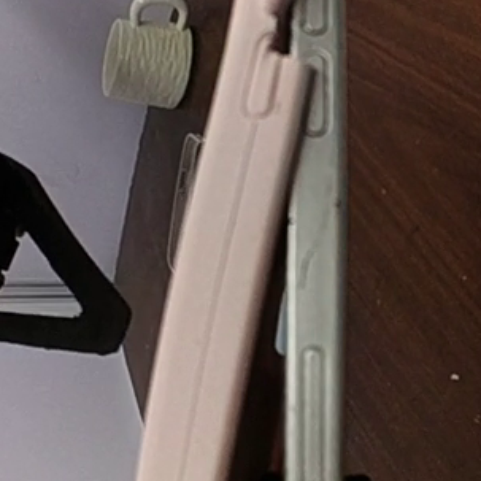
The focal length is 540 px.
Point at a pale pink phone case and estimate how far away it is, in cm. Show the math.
Position in the image: (243, 178)
Opposite edges: (193, 198), (282, 216)
Size in pixels = sqrt((282 - 193)^2 + (216 - 198)^2) = 91 px
Actual size ≈ 1.1 cm
Distance from the camera = focal length * actual size / size in pixels = 540 * 1.1 / 91 = 6.5 cm
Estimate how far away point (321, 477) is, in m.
0.063
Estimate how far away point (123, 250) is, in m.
0.827
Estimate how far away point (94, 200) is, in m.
0.847
